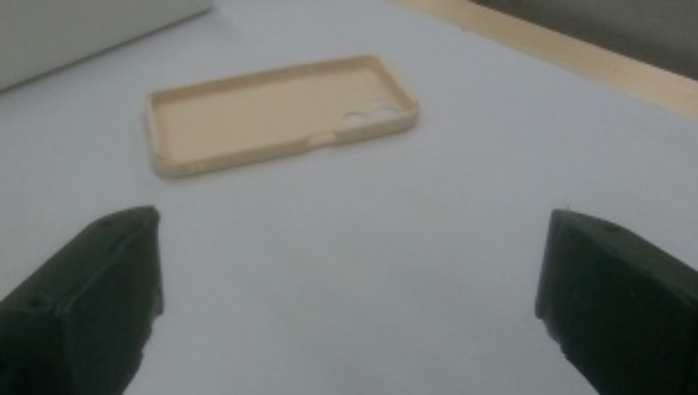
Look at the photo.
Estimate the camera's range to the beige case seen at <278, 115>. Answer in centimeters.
32.2 cm
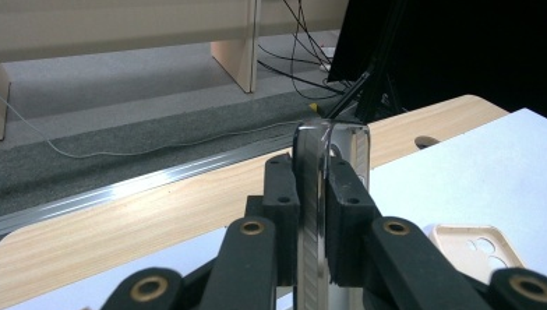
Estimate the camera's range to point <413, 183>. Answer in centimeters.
37.4 cm
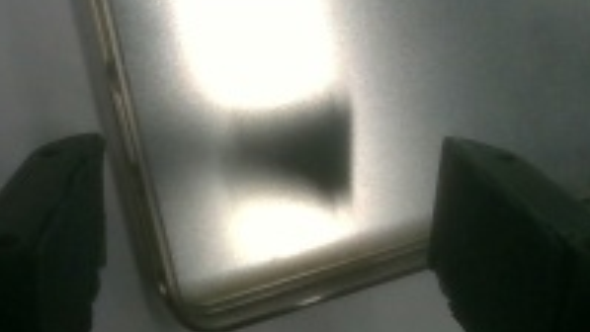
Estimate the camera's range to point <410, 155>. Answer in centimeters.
13.4 cm
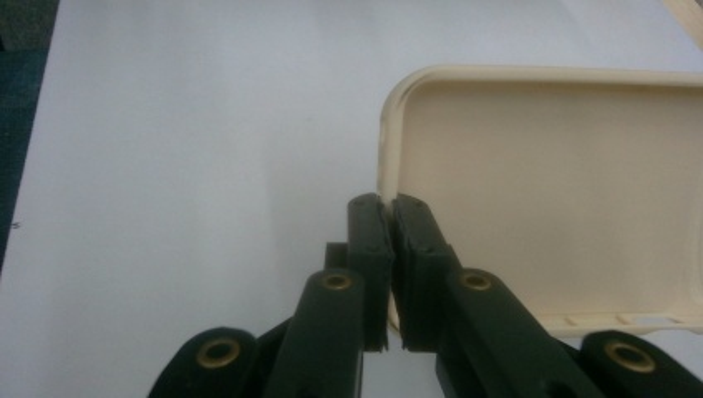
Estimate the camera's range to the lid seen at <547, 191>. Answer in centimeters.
15.7 cm
